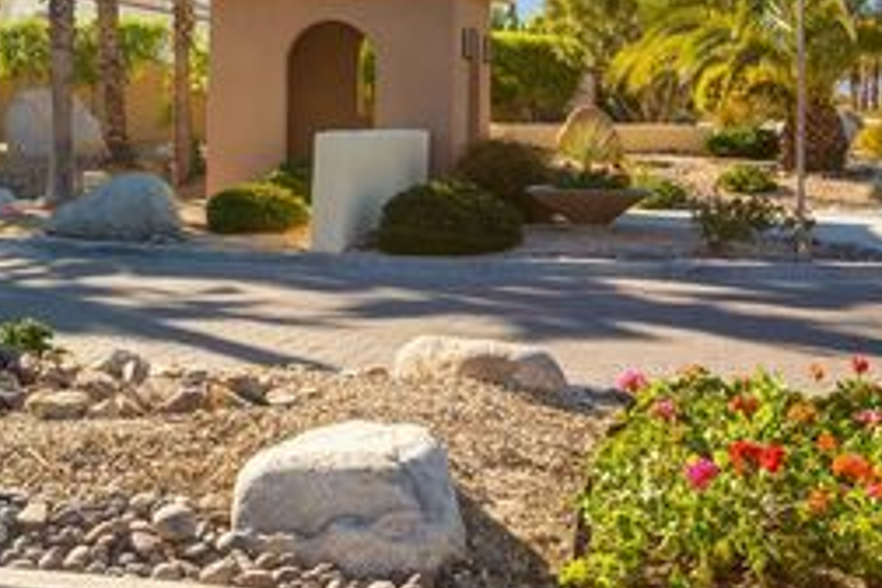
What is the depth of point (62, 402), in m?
6.965
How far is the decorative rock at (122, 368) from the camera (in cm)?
803.1
